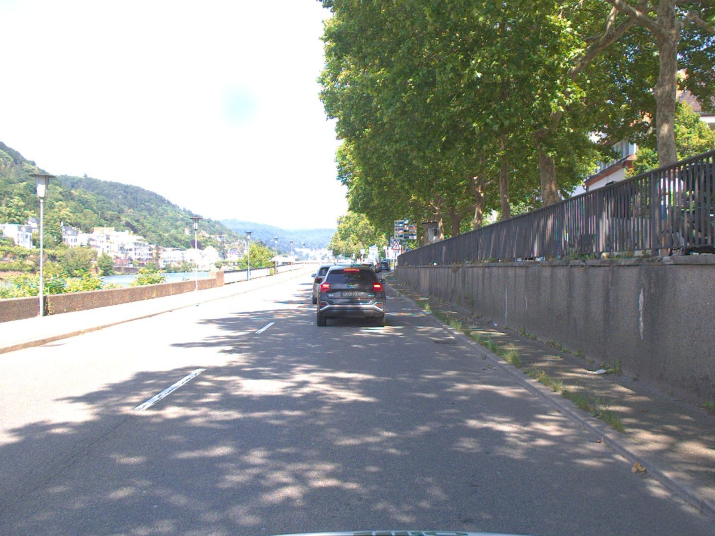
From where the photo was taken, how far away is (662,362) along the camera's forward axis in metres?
8.10

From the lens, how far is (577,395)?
7.50m

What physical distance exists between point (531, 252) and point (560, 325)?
10.4ft

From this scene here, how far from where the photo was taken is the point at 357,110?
32165 mm

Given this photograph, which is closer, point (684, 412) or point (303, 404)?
point (684, 412)

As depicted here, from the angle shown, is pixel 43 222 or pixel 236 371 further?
pixel 43 222

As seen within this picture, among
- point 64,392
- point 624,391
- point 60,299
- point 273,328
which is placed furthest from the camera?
point 60,299

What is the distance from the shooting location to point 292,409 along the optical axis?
25.5ft

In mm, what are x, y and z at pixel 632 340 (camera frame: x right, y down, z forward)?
(3467, 870, 9044)

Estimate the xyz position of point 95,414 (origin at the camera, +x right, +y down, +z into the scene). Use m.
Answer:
(-2.75, 1.47, 7.65)

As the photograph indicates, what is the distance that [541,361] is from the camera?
1069 cm

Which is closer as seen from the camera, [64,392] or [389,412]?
[389,412]

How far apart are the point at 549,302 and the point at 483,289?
6.86 meters

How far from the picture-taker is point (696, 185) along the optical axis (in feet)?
25.2

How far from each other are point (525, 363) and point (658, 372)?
256cm

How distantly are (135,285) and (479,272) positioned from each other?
75.9 ft

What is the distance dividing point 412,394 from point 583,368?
2675 millimetres

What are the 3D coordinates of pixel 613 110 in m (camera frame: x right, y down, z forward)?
(11.07, -6.50, 30.95)

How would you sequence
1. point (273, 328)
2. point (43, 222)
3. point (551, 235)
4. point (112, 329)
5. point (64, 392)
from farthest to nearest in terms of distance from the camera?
point (43, 222), point (112, 329), point (273, 328), point (551, 235), point (64, 392)

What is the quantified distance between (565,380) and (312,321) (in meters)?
12.5

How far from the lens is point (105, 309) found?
2688cm

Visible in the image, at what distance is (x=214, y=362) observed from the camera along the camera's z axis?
11646mm

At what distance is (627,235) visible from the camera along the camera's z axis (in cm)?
965
